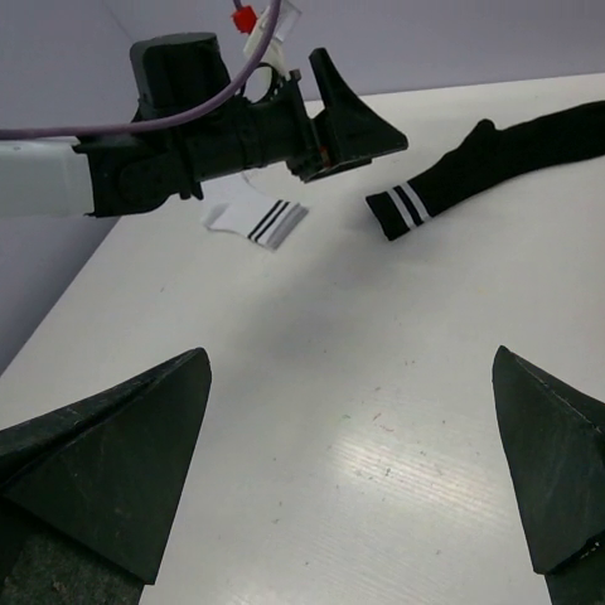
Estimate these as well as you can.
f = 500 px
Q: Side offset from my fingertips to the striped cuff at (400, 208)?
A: 41 mm to the right.
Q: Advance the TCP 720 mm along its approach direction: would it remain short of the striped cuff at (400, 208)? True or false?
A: False.
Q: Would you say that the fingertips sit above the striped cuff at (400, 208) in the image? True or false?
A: False.
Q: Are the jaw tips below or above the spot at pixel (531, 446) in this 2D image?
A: Above.
